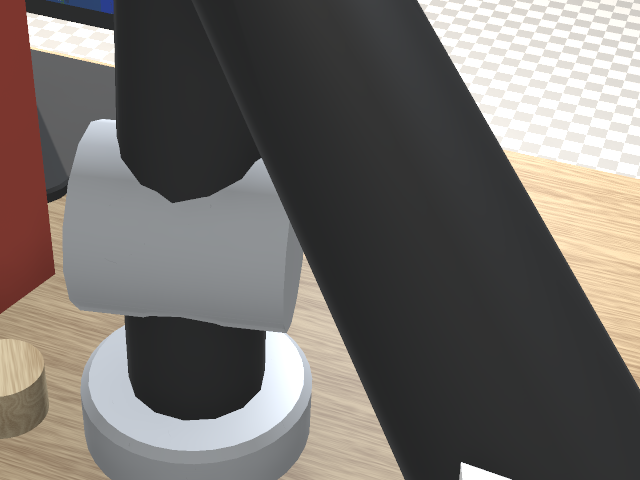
pixel 22,142 vs pixel 49,124 nearer:
Pixel 22,142
measured depth of pixel 43,243:
65.6 cm
camera range to pixel 19,236:
63.6 cm
distance between pixel 537,96 and pixel 85,192:
200.3 cm
3D dist pixel 43,243 to pixel 22,142:
6.9 cm
